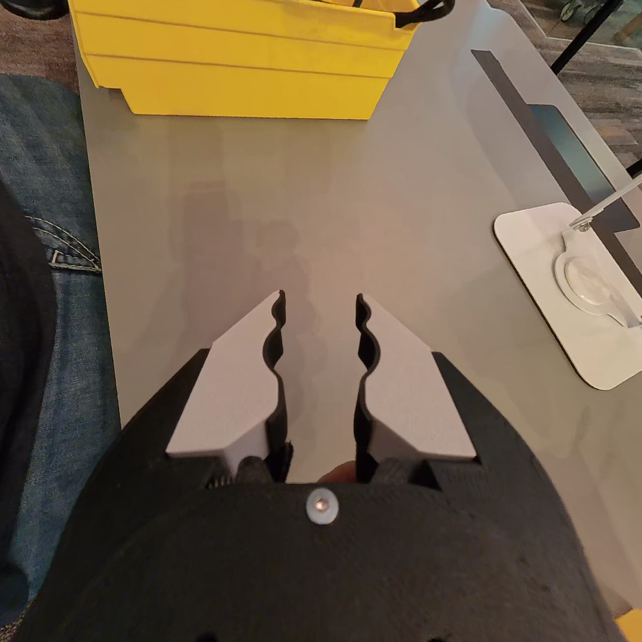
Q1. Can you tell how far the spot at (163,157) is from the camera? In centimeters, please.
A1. About 26 cm from the camera.

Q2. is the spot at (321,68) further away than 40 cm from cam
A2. Nope.

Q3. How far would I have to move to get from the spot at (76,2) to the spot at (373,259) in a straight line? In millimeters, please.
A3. Looks like 285 mm.

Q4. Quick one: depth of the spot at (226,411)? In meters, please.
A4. About 0.07 m from the camera.

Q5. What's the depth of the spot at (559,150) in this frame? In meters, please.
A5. Maybe 0.43 m.

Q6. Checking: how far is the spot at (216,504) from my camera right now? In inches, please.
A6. Around 2 in.

